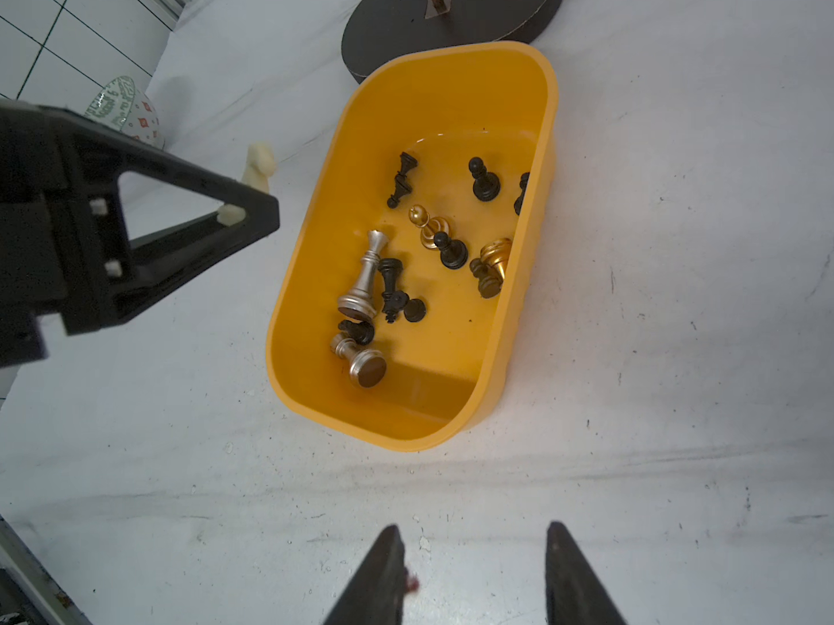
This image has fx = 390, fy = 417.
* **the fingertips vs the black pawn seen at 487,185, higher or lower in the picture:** lower
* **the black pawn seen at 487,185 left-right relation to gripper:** right
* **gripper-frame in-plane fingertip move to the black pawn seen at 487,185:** right: 0.4 in, up: 1.9 in
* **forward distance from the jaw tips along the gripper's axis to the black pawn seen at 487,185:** 9.4 in
